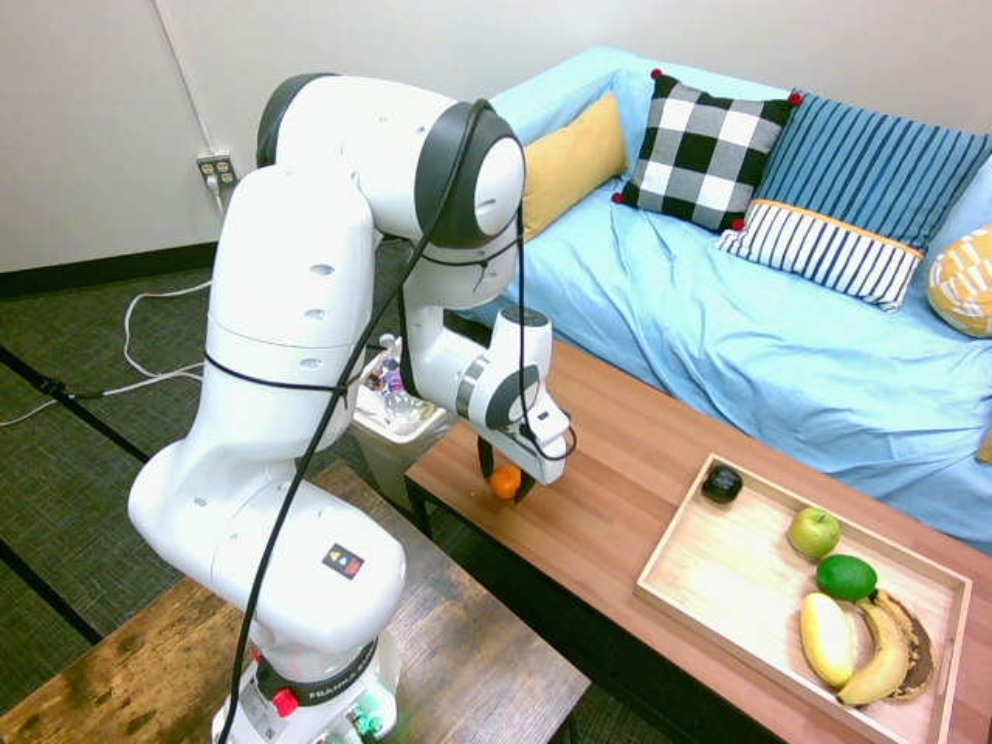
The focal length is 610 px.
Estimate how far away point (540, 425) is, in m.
0.89
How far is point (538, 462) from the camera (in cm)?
92.3
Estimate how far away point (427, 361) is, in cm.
80.7
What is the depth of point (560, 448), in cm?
91.4
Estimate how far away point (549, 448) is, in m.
0.90
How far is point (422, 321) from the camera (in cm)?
74.6
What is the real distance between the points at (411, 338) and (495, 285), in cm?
19.4
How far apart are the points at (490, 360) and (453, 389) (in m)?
0.06
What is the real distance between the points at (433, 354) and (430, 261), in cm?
19.7
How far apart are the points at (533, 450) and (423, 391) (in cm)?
20.5
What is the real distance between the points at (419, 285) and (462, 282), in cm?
8.3
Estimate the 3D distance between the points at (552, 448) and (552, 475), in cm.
4.7
